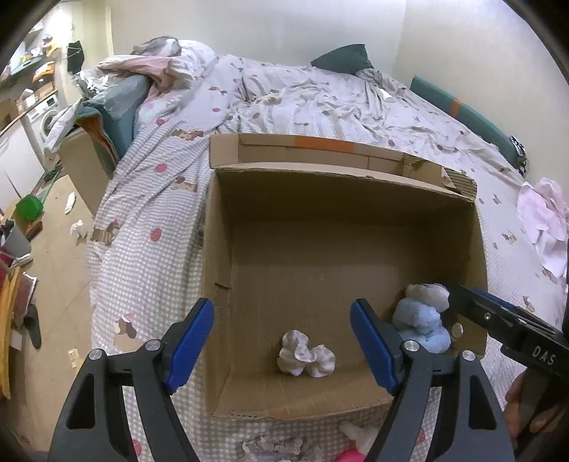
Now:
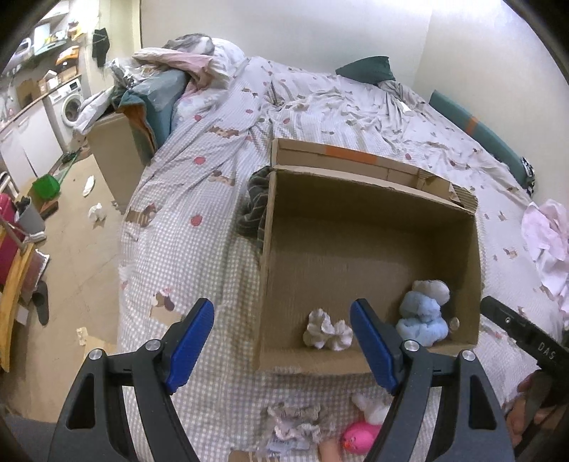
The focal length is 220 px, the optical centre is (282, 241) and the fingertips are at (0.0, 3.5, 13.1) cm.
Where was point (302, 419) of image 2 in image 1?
[282, 454]
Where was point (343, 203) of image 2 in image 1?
[311, 202]
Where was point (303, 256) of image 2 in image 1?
[270, 268]
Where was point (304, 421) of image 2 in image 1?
[284, 456]
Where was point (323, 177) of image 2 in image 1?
[277, 172]
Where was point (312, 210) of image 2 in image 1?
[275, 212]
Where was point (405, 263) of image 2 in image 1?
[396, 264]
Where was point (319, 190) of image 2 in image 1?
[275, 189]
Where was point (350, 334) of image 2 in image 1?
[331, 359]
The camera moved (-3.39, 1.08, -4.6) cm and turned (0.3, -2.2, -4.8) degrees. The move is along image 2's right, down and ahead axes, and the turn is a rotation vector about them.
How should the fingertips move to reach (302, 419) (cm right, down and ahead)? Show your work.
Match in image 1: (282, 454)
Lens distortion: too large to triangulate
Depth ~ 19.0 cm
Right of the camera ~ 2.4 cm
Down from the camera ~ 20.4 cm
From the fingertips = (right, down, depth) - fingertips = (2.4, 20.4, 19.0) - (0.0, 3.5, 13.1) = (2.4, 16.9, 5.9) cm
Between the fingers? no
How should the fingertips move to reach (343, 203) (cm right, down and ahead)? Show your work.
Match in image 1: (311, 202)
Lens distortion: too large to triangulate
Depth ~ 25.1 cm
Right of the camera ~ 7.3 cm
Down from the camera ~ -4.5 cm
From the fingertips = (right, down, depth) - fingertips = (7.3, -4.5, 25.1) - (0.0, 3.5, 13.1) = (7.3, -8.0, 12.0) cm
Between the fingers? no
